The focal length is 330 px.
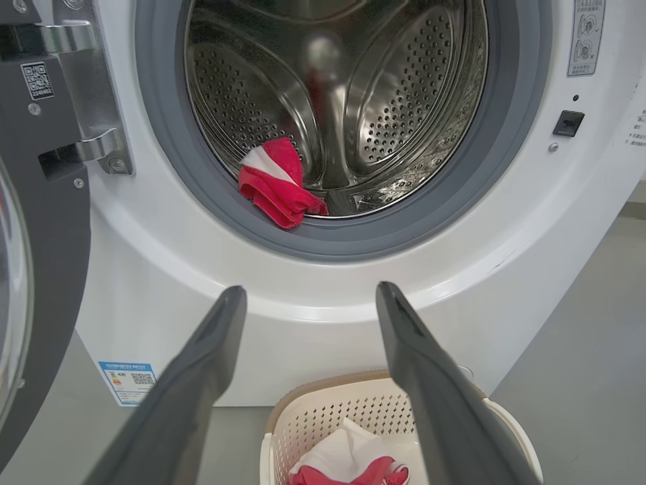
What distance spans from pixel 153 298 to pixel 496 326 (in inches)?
16.17

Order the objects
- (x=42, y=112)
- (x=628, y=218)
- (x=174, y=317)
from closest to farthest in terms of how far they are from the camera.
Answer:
(x=42, y=112) < (x=174, y=317) < (x=628, y=218)

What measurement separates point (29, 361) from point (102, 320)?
0.476ft

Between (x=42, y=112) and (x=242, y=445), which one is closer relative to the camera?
(x=42, y=112)

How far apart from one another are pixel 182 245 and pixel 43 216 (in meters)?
0.130

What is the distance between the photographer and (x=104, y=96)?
0.803ft

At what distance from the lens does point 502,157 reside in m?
0.298

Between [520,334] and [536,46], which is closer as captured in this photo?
[536,46]

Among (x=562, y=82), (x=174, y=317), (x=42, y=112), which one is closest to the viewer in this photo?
(x=42, y=112)

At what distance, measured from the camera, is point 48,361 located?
24.4 cm

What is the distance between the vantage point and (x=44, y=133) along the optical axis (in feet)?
0.664

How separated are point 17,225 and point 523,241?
1.389 feet

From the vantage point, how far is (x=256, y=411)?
50.1cm

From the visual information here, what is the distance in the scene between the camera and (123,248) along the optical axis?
30.9cm

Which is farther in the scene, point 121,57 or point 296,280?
point 296,280

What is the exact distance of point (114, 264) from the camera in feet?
1.050

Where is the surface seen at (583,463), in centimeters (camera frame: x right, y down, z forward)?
(39.3, 33.5, 48.8)

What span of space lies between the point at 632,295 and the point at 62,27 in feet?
3.948

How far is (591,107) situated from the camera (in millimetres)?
275

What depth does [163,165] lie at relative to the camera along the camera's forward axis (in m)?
0.287

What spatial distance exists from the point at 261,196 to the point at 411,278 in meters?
0.192

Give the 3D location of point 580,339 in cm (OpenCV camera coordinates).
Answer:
(54.9, 20.7, 69.7)

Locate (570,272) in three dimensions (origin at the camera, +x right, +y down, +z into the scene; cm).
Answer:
(27.9, 3.4, 36.9)
